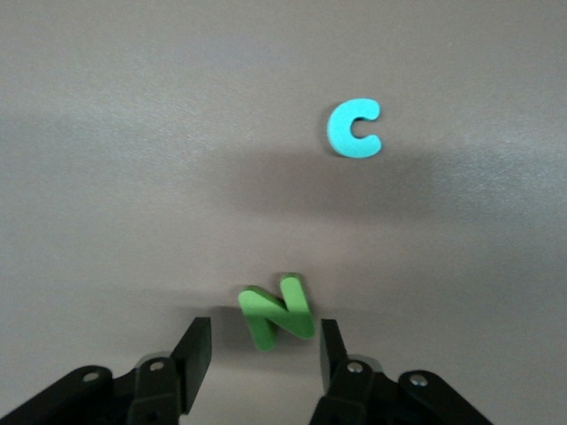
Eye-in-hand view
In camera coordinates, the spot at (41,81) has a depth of 0.15 meters.
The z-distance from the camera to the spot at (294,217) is 0.16 meters.
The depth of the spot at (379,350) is 0.17 meters.
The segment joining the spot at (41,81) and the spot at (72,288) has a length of 0.10 meters.
